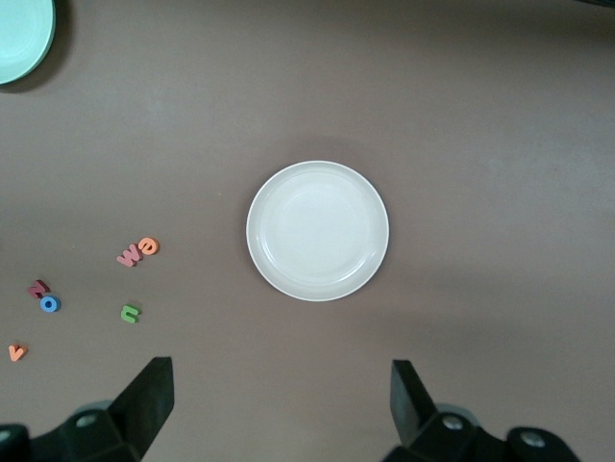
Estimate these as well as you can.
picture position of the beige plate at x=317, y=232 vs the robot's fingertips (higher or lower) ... Higher.
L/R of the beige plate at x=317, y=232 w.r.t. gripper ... Right.
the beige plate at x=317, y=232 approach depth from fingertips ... 38.0 cm.
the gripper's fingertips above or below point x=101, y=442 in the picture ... Above.
